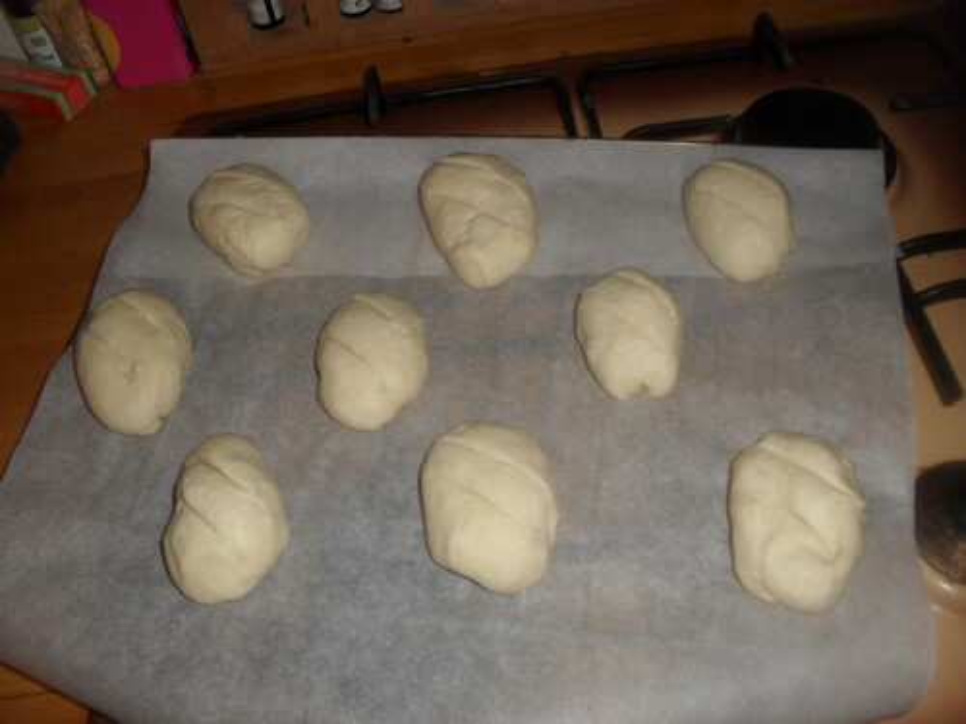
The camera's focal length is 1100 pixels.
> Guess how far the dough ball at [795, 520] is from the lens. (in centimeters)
Approximately 49.7 centimeters
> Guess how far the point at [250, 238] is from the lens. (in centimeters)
Approximately 59.1 centimeters
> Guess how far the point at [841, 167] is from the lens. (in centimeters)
Approximately 59.8 centimeters
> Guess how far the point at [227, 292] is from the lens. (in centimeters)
Approximately 61.3 centimeters
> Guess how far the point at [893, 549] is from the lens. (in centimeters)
Approximately 49.9 centimeters
